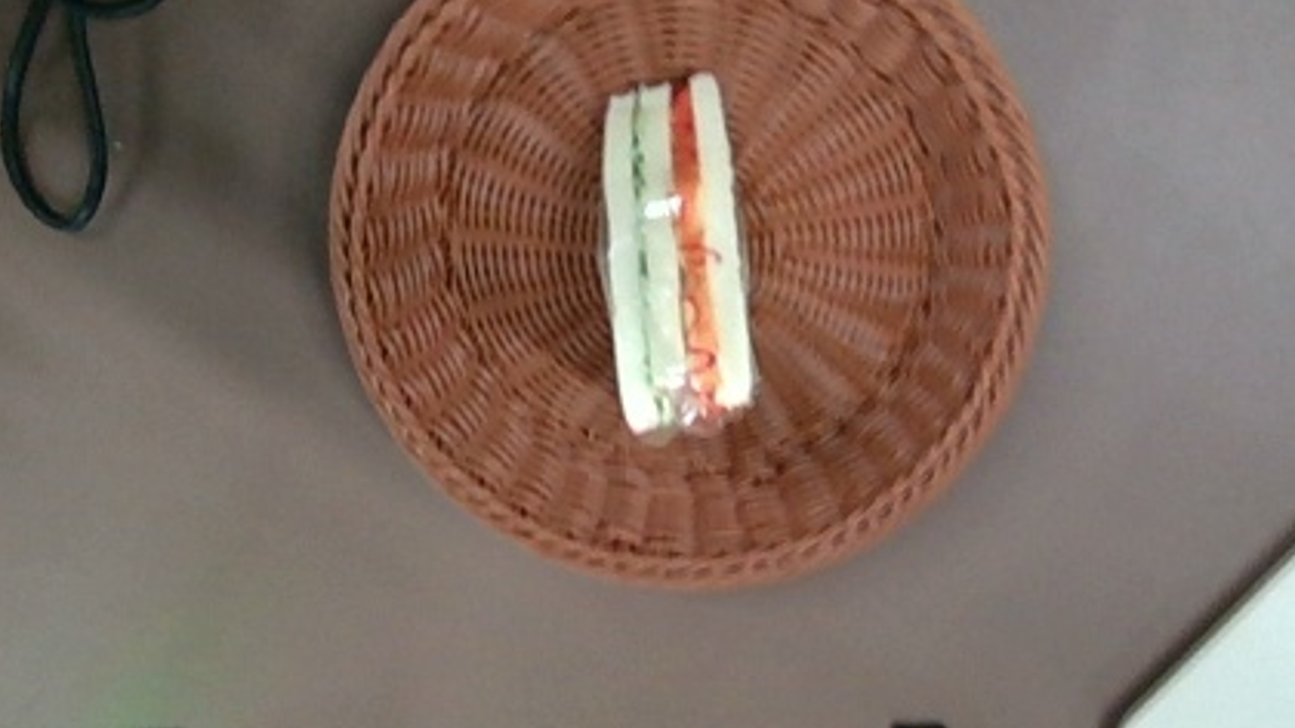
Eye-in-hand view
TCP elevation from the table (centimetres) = 39.5
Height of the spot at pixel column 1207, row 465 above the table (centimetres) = 0.0
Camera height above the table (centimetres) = 53.8
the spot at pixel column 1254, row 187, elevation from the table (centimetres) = 0.0
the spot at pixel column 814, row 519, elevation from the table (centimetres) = 4.5
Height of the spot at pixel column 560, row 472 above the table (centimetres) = 2.8
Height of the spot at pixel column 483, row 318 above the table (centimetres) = 1.5
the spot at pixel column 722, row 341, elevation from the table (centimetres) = 11.5
